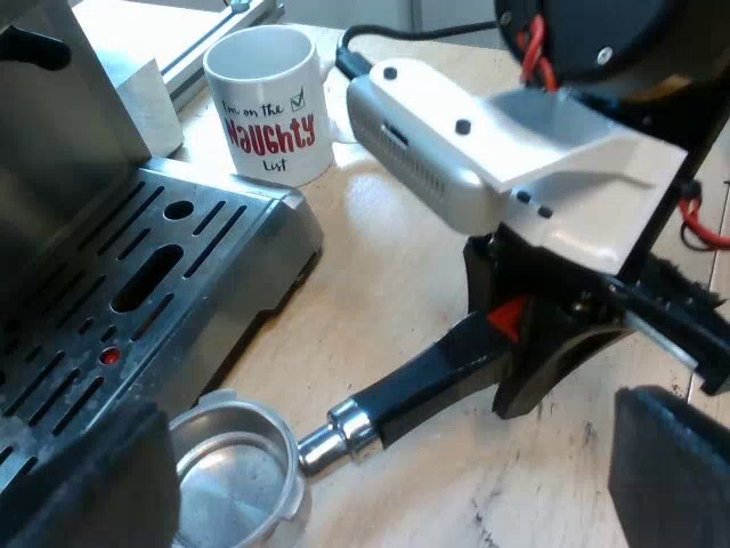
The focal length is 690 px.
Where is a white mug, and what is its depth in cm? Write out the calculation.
Location: (275, 103)
Edges: (216, 105), (325, 105)
Size in the image = 325 − 216 = 109 px
Actual size ≈ 7.9 cm
Distance from the camera = focal length × actual size / size in the image = 690 × 7.9 / 109 = 50.0 cm
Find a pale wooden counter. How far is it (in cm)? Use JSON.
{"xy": [411, 285], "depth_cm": 45.6}
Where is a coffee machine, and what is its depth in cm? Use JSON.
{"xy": [69, 137], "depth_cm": 42.6}
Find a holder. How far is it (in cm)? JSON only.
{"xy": [234, 474], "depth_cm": 27.3}
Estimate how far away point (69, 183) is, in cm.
43.3
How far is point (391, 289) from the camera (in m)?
0.456
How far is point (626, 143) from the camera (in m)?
0.227
